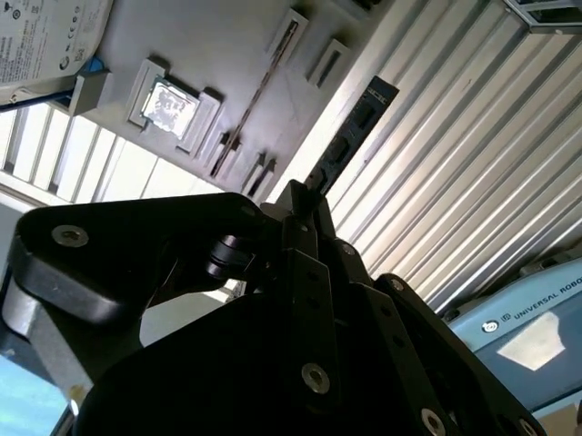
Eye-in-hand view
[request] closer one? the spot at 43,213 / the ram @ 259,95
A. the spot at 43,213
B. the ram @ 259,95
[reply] A.
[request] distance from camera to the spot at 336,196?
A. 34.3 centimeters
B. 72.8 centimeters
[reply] A.
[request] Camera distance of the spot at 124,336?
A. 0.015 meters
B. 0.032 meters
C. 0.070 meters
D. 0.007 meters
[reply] C.
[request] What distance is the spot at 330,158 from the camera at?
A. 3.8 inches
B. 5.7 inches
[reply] B.
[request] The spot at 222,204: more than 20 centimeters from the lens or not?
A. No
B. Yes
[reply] A.
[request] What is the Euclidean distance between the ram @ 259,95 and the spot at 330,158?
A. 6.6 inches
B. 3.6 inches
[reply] A.
